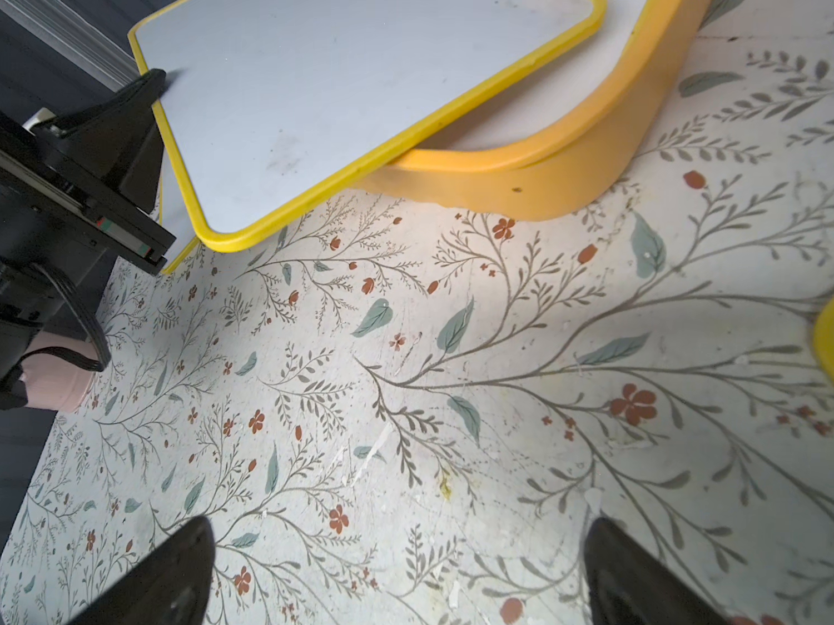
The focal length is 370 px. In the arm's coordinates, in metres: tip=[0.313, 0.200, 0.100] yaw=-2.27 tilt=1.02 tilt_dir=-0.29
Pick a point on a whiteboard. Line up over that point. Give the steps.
Whiteboard: at (299, 81)
Going straight down, the gripper lands at: (517, 530)
Offset right in the image ~ -0.058 m
Offset up in the image ~ 0.194 m
Image right, in the arm's axes = (cos(yaw), sin(yaw)) = (cos(-2.27), sin(-2.27)) = (-0.644, -0.765)
Image up, in the arm's axes = (-sin(yaw), cos(yaw)) = (0.765, -0.644)
Move = offset right * image right + offset up * image up = -0.058 * (-0.644, -0.765) + 0.194 * (0.765, -0.644) = (0.186, -0.081) m
Goal = tip + move = (0.313, 0.200) + (0.186, -0.081) = (0.499, 0.119) m
Distance to move = sqrt(0.186**2 + (-0.081)**2) = 0.203 m
Lined up already (within 0.02 m)? 0.203 >= 0.02, so no
